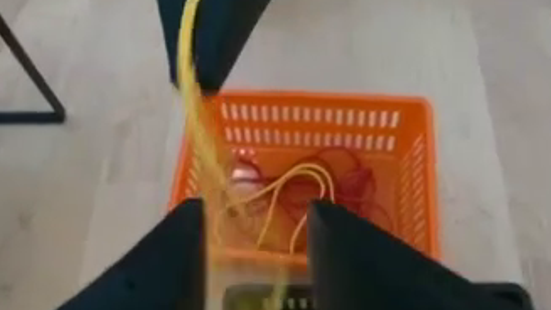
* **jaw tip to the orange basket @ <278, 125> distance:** 272 millimeters
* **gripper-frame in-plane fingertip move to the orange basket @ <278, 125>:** 41 millimeters to the right, 76 millimeters down
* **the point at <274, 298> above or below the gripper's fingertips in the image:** below
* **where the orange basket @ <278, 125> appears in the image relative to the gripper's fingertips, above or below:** above
